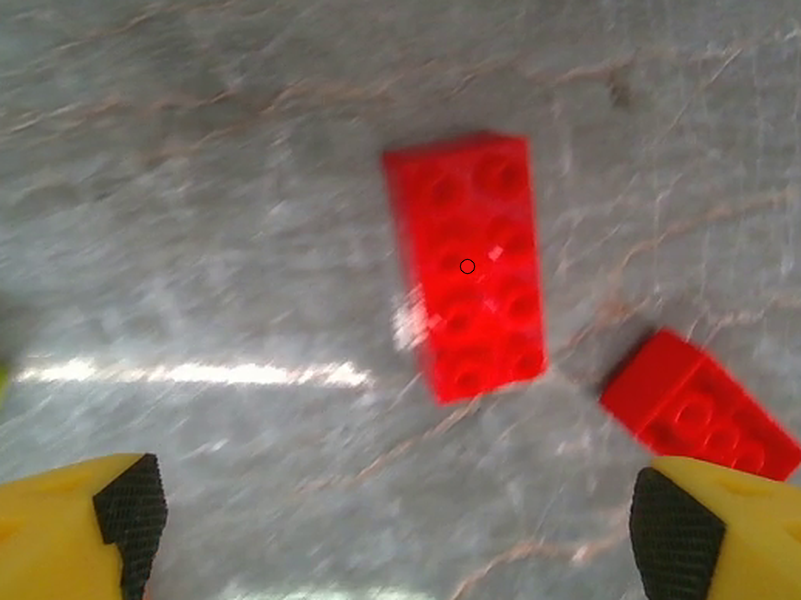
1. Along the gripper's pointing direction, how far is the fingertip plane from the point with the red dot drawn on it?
61 millimetres
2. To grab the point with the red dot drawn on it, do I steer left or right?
right
